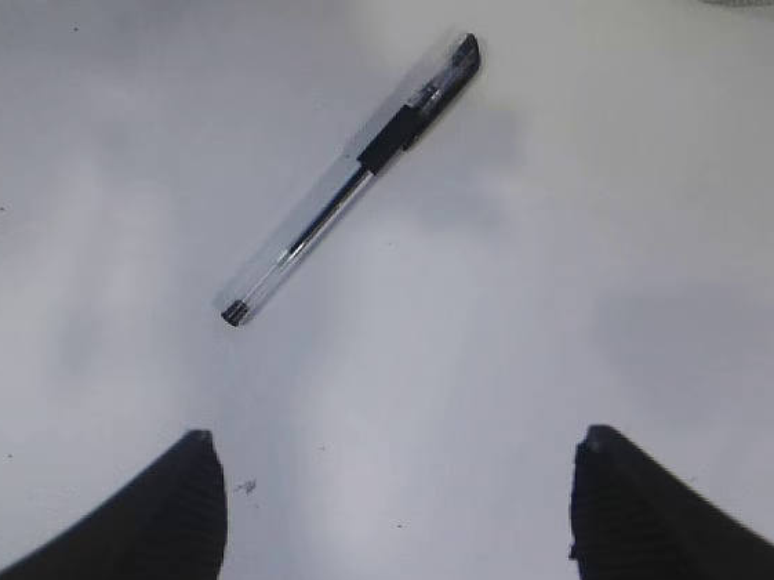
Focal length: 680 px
Pointing the fingers straight at the pen located at (x=435, y=95) calls for a shift of 1.9 cm right and 3.7 cm up.
In the gripper's forward direction, the gap from the tips to the pen located at (x=435, y=95) measures 18.1 cm.
